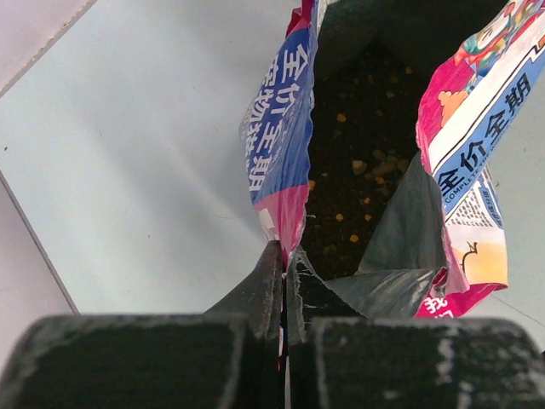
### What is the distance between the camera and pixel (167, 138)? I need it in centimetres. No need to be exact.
49

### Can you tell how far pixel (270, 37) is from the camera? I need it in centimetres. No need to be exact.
46

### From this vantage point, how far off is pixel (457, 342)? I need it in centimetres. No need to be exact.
3

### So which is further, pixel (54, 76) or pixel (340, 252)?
pixel (54, 76)

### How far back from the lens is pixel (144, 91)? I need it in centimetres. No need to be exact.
51

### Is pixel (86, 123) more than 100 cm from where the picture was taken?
No

